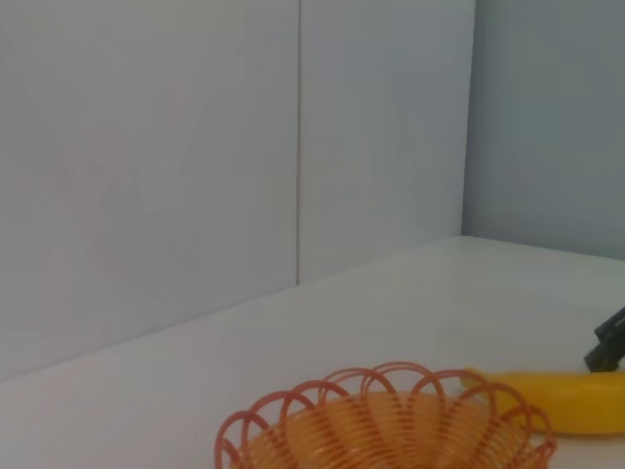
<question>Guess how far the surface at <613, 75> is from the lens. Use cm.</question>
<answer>83.0 centimetres</answer>
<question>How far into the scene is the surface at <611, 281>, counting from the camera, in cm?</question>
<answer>76.0 centimetres</answer>
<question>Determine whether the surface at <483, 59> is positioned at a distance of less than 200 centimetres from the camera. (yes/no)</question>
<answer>yes</answer>
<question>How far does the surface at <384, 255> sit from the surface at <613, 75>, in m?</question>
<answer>0.342 metres</answer>
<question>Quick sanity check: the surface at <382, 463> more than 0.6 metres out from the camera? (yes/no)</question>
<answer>no</answer>
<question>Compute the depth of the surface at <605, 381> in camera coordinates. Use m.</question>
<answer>0.432 metres</answer>
